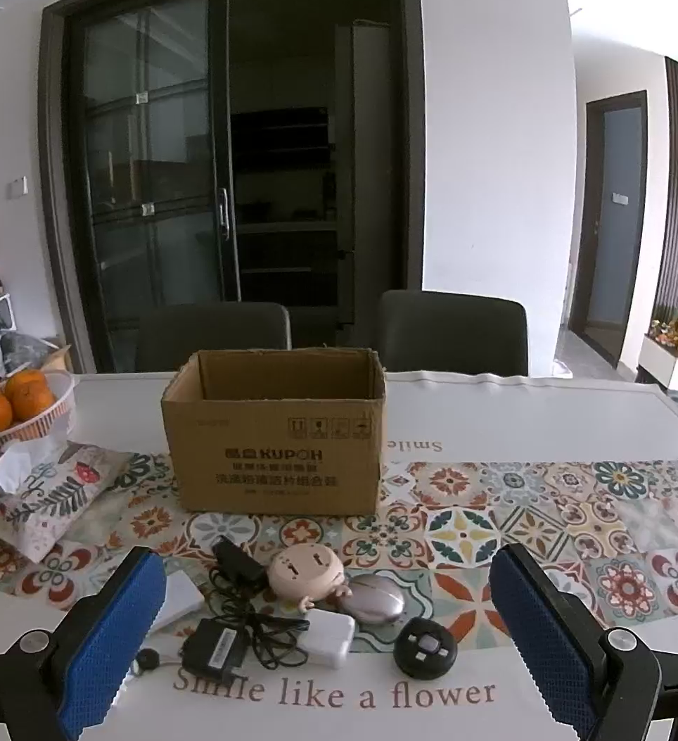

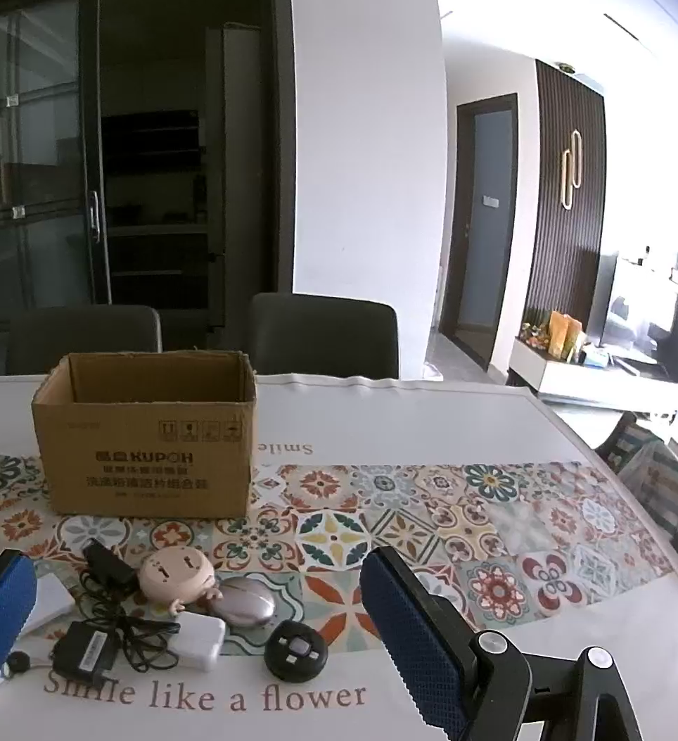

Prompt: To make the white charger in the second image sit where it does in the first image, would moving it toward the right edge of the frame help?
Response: yes

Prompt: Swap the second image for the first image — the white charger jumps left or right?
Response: right

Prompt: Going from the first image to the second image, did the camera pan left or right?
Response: right

